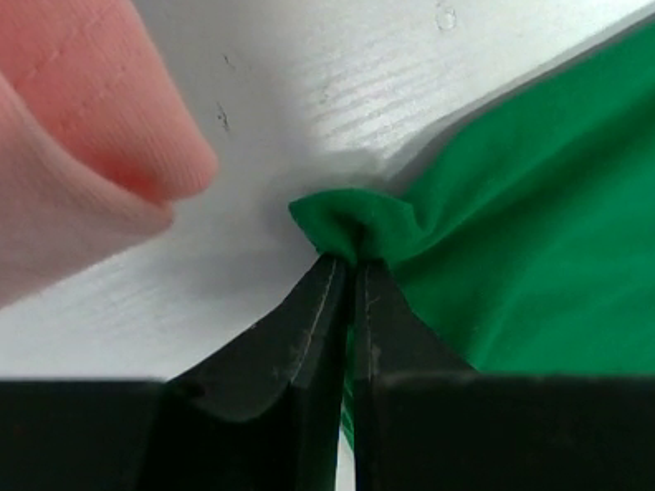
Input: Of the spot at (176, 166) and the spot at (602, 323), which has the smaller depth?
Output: The spot at (176, 166)
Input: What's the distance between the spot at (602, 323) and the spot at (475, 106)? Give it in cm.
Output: 7.7 centimetres
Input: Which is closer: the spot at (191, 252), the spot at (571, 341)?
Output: The spot at (191, 252)
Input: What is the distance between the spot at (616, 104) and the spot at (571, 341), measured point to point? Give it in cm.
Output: 6.8 centimetres
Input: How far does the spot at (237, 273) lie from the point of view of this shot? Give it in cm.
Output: 15.1 centimetres
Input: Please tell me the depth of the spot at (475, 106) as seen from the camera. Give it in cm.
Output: 14.0 centimetres
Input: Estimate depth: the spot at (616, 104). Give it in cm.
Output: 14.5 centimetres
